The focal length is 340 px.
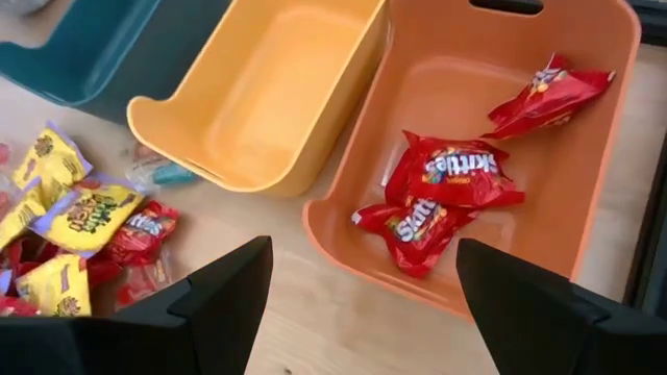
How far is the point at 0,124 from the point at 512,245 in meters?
0.541

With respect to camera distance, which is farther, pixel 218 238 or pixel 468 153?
pixel 218 238

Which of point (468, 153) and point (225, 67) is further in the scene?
point (225, 67)

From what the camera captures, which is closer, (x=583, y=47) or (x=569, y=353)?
(x=569, y=353)

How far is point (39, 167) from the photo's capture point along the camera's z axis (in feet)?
1.131

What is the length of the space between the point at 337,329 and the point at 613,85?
0.235 metres

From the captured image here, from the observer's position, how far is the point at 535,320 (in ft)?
0.235

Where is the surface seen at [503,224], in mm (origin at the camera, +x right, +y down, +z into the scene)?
(123, 25, 246)

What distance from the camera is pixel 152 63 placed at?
0.286 m

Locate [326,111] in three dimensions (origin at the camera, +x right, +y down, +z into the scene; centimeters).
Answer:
(-0.6, -5.2, 22.4)

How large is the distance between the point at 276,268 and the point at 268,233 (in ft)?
0.098

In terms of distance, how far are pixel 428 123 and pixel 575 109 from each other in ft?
0.326

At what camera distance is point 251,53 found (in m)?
0.323

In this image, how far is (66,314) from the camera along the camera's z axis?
0.846 feet

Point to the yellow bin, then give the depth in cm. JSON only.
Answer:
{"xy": [277, 99], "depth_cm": 31.4}

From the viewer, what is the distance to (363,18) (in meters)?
0.303

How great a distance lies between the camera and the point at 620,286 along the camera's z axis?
0.738 ft

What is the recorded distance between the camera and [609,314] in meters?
0.061
